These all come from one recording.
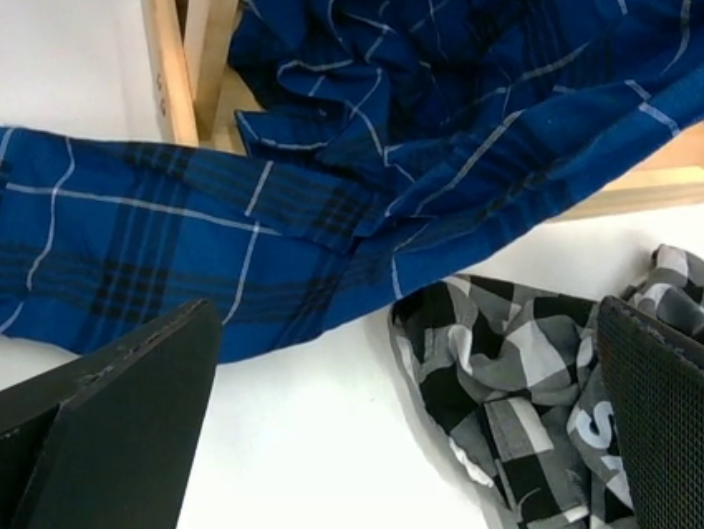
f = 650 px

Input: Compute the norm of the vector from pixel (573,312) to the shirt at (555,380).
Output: 54 millimetres
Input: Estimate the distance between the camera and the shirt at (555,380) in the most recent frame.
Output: 434 millimetres
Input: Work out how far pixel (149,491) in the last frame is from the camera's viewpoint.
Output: 116 millimetres
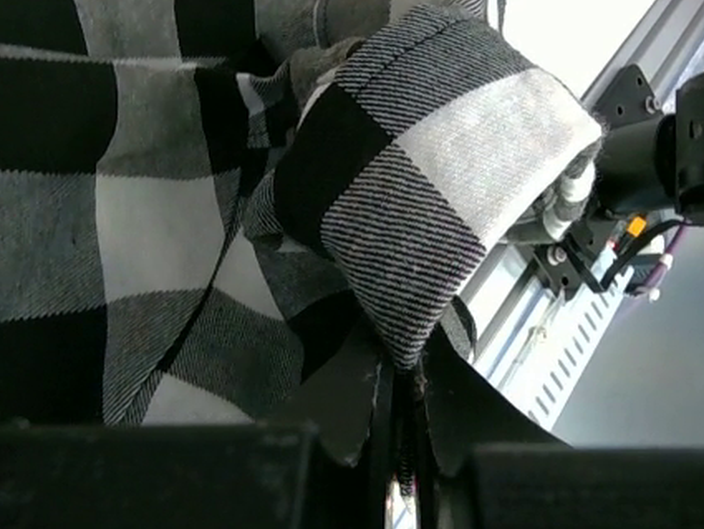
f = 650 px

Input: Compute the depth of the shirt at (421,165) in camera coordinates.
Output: 105 millimetres
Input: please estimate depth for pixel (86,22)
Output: 214 millimetres
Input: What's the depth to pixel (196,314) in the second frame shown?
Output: 221 millimetres
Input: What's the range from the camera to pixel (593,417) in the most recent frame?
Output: 449 millimetres
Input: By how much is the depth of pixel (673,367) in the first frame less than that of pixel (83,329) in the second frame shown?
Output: 106 millimetres
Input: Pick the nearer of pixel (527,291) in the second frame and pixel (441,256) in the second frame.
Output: Pixel (441,256) in the second frame
